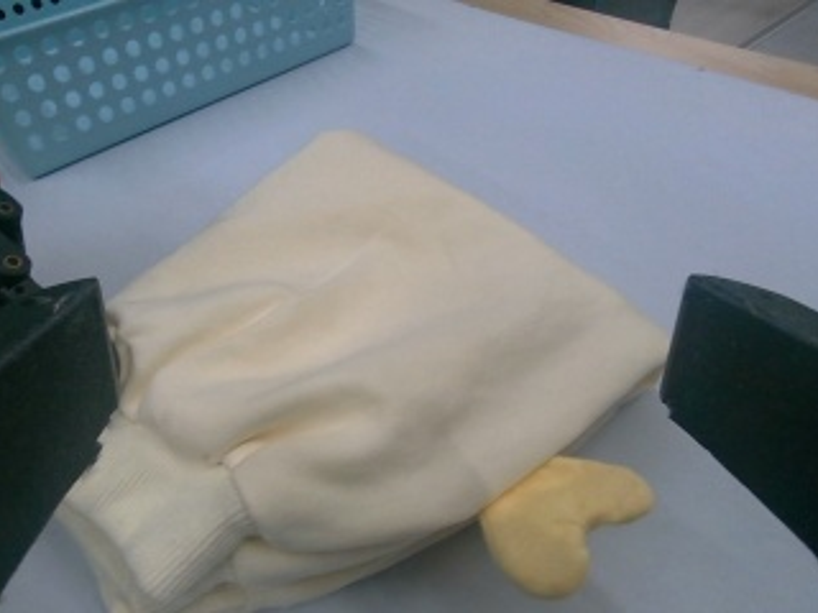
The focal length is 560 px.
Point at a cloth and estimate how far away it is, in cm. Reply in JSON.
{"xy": [374, 351], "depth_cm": 16.1}
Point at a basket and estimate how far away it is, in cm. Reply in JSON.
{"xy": [77, 70], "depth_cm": 31.9}
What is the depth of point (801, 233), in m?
0.259
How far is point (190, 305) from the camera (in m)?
0.176
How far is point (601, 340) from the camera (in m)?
0.176
